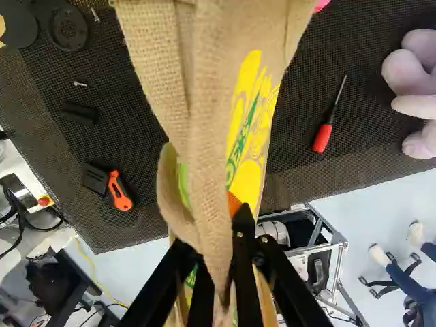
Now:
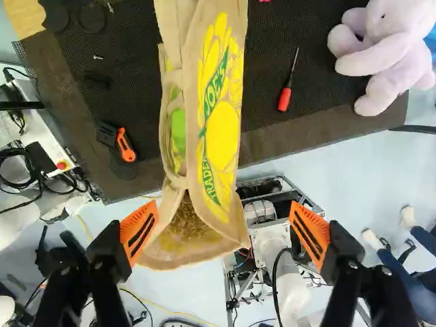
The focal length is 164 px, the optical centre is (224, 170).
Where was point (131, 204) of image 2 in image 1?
hidden
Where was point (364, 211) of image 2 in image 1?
[373, 228]
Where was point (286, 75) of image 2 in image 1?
[327, 109]
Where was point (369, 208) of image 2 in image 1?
[378, 225]
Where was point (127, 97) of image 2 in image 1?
[120, 134]
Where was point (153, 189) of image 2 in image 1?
[154, 239]
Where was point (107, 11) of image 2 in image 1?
[90, 20]
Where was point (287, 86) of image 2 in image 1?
[326, 121]
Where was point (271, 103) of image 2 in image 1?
[304, 142]
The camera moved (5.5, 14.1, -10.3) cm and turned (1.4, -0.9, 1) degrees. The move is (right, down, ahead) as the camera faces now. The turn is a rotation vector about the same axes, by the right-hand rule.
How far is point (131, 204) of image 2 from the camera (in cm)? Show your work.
Same point in image 1: hidden, so can't triangulate
Estimated depth ≈ 130.1 cm
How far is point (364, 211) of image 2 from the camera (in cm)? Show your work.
Same point in image 1: (373, 228)
Lens distortion: small
Without the rotation = (373, 228) rotated by (-1.4, 0.9, -1) degrees = (380, 231)
Shift in y = 231 - 211 = 20 px
Pixels from centre = 231 - 170 = 61 px
Depth = (focal length · move down - pixels from centre · move ahead) / shift = (164 · 14.1 - 61 · (-10.3)) / 20 = (2312.4 - (-628.3)) / 20 = 2940.7 / 20 = 147.0 cm
